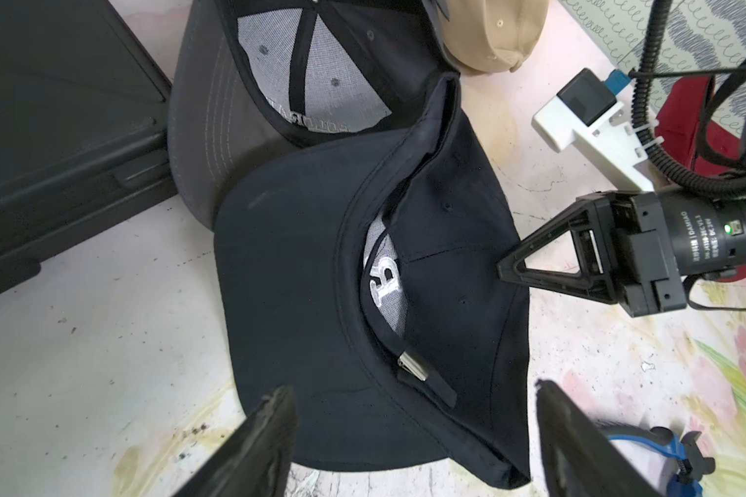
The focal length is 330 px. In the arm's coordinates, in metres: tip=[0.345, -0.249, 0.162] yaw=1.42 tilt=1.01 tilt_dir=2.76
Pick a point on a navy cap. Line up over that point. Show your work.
Navy cap: pixel (282, 260)
Going straight down, the gripper lands at: (347, 404)
Gap right in the picture: about -0.048 m
Gap up in the picture: about 0.071 m
Picture right, in the arm's axes = (cos(yaw), sin(yaw)) = (cos(1.42), sin(1.42)) = (0.150, 0.989)
Picture up, in the arm's axes = (-sin(yaw), cos(yaw)) = (-0.989, 0.150)
Move = gap right * picture right + gap up * picture up = -0.048 * (0.150, 0.989) + 0.071 * (-0.989, 0.150) = (-0.077, -0.037) m
New position = tip + move = (0.345, -0.249) + (-0.077, -0.037) = (0.268, -0.286) m
Distance to move = sqrt((-0.077)^2 + (-0.037)^2) = 0.085 m
Lined up before moving (within 0.02 m)? 0.085 >= 0.02, so no
